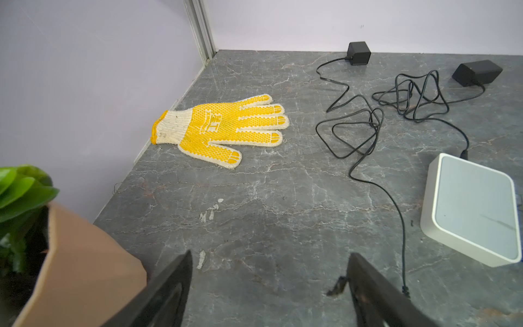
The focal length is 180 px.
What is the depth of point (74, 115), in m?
0.259
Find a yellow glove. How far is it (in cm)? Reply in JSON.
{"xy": [209, 125], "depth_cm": 32.8}
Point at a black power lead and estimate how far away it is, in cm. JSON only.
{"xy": [374, 121], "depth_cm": 30.9}
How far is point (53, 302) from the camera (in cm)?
10.1
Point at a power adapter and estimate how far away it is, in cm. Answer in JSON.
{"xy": [476, 73], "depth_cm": 31.8}
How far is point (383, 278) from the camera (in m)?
0.075
